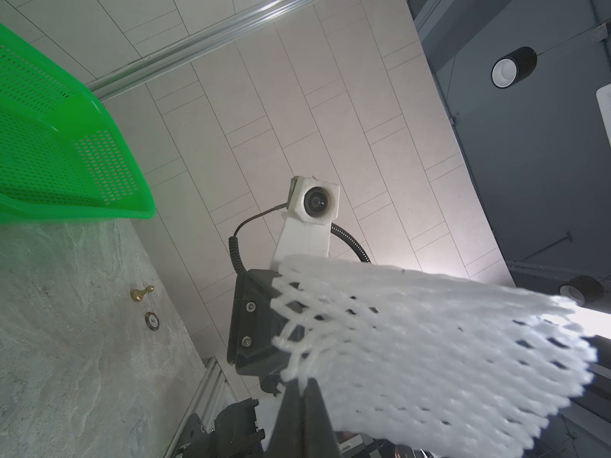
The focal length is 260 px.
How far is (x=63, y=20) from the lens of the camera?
1.606 feet

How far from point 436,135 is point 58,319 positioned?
2.900 feet

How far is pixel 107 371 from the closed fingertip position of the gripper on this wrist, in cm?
42.0

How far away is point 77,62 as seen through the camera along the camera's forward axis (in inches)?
22.47

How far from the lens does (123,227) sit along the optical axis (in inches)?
22.37

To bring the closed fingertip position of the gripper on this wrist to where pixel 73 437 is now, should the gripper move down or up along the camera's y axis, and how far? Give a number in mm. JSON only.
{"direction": "down", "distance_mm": 169}

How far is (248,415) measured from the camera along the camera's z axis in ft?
1.32

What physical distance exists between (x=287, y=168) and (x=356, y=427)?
64.6 cm

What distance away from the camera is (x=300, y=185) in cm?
22.7

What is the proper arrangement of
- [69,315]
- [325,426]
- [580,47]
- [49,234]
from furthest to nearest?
[580,47], [49,234], [69,315], [325,426]

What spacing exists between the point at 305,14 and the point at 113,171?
0.60 meters

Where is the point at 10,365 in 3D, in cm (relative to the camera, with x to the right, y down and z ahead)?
(-30.9, 13.3, 25.7)

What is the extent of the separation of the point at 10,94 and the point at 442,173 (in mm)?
916

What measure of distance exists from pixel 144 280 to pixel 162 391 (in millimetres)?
220

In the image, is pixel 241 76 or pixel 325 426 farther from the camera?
pixel 241 76

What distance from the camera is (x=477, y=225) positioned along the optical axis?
761 millimetres

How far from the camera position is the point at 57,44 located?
1.705ft

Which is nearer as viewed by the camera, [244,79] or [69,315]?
[69,315]

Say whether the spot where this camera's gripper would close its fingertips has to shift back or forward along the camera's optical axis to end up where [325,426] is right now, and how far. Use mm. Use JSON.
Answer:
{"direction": "back", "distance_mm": 27}

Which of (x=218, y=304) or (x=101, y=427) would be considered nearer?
(x=101, y=427)

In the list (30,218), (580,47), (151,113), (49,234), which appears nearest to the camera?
(30,218)

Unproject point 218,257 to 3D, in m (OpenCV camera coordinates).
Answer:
(-0.241, 0.075, 0.702)

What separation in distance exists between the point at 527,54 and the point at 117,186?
72.00 inches

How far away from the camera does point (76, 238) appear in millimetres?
424

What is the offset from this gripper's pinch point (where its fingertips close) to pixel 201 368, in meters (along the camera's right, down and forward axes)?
(-0.252, 0.262, 0.511)

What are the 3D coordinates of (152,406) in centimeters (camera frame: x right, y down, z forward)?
(-25.4, 27.5, 40.8)

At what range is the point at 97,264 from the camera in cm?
44.1
